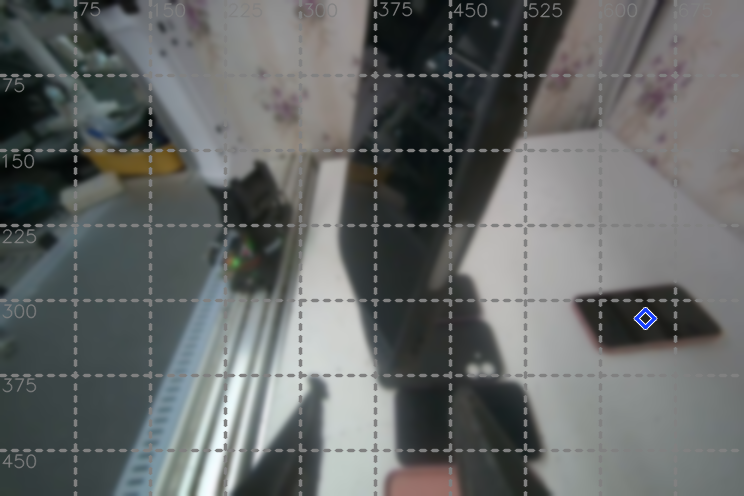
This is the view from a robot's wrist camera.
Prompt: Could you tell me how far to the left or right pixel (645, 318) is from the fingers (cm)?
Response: In the left-right direction, pixel (645, 318) is displaced from the claw by 33.5cm right.

